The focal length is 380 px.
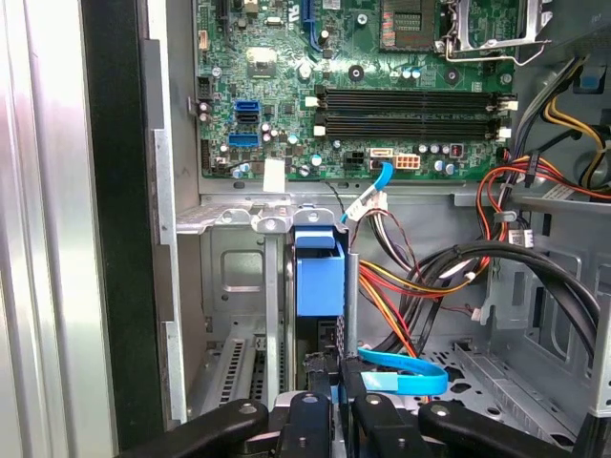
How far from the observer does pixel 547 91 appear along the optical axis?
0.952 ft

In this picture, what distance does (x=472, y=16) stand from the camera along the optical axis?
0.944 feet

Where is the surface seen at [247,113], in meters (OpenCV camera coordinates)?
(-0.044, -0.091, 0.285)

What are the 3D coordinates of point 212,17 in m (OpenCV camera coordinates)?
(-0.069, -0.160, 0.278)

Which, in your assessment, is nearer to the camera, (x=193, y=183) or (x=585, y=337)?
(x=585, y=337)

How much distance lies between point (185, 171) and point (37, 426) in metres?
0.279

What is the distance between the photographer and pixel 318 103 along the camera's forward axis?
0.906 feet

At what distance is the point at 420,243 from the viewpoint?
1.071 ft

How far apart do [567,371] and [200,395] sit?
9.35 inches

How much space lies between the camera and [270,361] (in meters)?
0.176

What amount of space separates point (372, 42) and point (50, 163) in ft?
0.904

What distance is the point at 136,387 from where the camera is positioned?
15.3 centimetres

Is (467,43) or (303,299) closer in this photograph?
(303,299)

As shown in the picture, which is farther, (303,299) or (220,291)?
(220,291)

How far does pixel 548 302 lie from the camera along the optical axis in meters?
0.323

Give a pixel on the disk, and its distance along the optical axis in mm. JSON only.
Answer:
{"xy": [321, 277], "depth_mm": 167}

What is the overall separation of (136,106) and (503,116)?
0.277 meters

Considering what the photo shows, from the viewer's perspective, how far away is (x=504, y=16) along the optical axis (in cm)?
28.7
